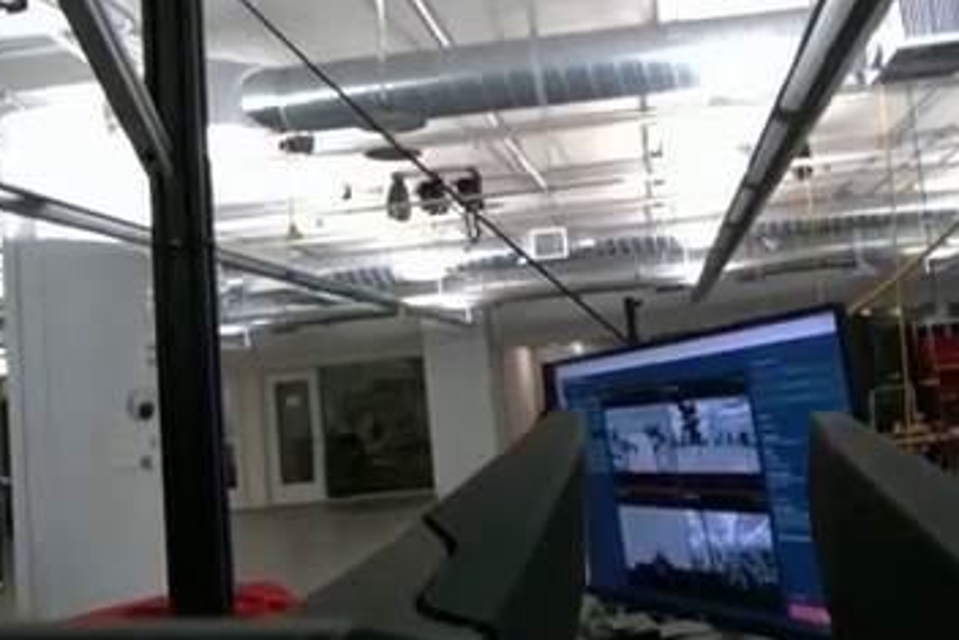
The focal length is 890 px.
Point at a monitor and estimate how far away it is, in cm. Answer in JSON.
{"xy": [701, 401], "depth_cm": 127.6}
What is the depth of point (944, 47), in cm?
366.1
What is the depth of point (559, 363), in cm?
165.2
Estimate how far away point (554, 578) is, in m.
0.083
